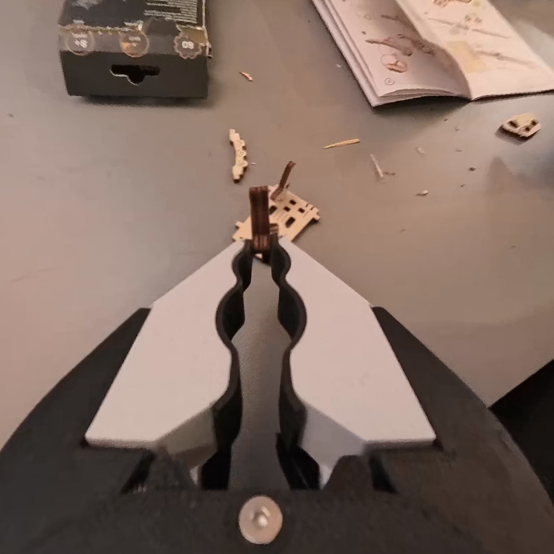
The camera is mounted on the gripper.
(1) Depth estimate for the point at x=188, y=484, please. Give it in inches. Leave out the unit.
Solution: 2
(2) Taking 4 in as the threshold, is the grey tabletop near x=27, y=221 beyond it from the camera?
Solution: yep
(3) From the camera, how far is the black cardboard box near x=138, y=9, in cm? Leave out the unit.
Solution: 23
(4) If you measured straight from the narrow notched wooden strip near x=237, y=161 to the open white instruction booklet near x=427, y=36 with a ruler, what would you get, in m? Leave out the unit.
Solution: 0.14
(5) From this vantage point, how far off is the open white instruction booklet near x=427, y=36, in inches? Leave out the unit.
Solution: 9
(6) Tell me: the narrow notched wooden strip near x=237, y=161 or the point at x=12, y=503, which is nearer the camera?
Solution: point at x=12, y=503
